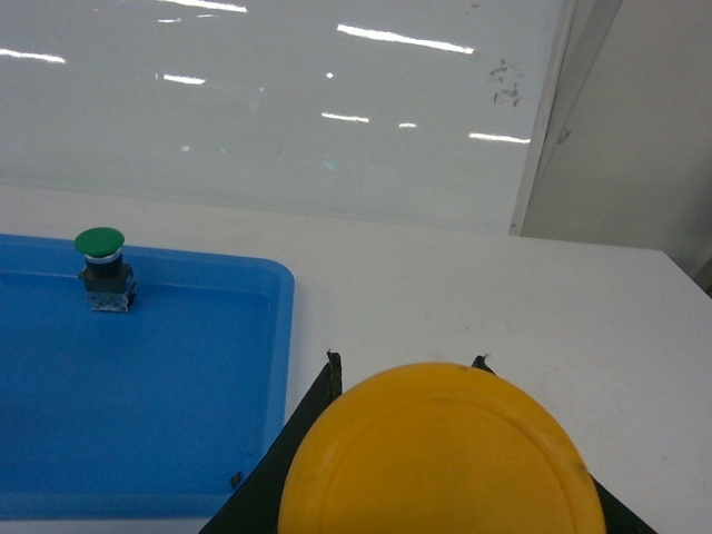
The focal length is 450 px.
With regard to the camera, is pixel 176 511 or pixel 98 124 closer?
pixel 176 511

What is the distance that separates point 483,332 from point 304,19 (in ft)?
1.419

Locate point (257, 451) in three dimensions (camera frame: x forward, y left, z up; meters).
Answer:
(0.332, 0.080, -0.126)

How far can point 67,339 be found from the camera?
38.7 cm

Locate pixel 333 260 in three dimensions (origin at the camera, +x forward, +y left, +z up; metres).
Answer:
(0.551, 0.040, 0.024)

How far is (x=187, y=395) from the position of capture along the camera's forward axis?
1.204 feet

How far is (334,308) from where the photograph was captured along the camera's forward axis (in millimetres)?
483

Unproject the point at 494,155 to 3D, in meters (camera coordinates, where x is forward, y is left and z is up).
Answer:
(0.650, -0.187, 0.183)

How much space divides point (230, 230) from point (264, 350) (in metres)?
0.209

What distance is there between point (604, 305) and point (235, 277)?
465mm

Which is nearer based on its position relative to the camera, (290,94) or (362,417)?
(362,417)

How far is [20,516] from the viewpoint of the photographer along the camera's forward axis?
0.267 metres

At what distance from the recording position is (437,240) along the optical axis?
0.633 meters

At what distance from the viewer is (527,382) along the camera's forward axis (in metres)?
0.457

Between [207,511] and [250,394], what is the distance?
0.110m

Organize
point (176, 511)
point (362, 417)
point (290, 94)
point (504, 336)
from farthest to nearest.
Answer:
1. point (290, 94)
2. point (504, 336)
3. point (176, 511)
4. point (362, 417)

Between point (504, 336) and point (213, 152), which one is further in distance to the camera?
point (213, 152)

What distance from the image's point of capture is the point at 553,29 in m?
0.603

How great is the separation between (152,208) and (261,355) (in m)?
0.289

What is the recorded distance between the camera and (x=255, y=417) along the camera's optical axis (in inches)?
14.22

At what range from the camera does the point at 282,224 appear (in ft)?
1.950

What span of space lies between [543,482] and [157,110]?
0.624 m

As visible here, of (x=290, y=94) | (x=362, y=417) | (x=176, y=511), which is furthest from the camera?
(x=290, y=94)
